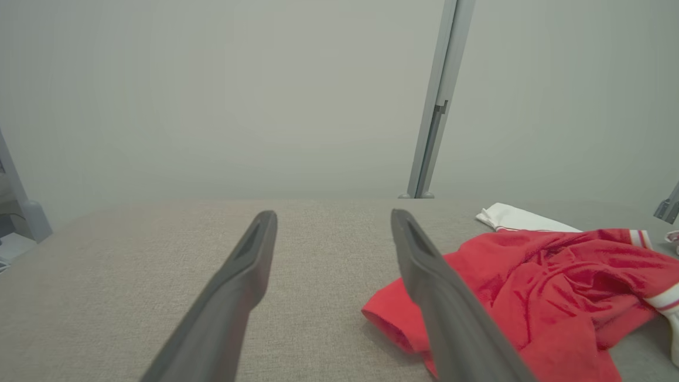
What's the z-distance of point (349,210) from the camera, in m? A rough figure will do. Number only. 0.45
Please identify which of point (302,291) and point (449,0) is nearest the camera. point (302,291)
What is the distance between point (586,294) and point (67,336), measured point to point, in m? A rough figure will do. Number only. 0.46
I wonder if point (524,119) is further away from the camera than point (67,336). Yes
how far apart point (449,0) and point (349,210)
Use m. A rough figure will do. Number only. 0.54
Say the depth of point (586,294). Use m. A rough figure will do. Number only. 0.26
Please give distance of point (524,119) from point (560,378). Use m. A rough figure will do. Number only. 0.77
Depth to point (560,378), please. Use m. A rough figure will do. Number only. 0.19
